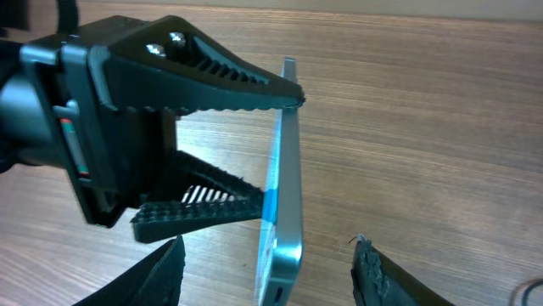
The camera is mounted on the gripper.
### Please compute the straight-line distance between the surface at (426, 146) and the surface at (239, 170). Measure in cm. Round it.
Just about 27 centimetres.

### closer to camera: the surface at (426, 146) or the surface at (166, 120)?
The surface at (166, 120), I think.

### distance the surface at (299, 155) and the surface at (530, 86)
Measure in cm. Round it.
About 47 centimetres, straight-line.

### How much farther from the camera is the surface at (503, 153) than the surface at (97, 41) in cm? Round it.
My estimate is 27 centimetres.

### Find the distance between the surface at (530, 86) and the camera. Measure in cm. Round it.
I'd estimate 39 centimetres.

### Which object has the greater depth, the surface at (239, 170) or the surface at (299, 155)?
The surface at (239, 170) is further away.

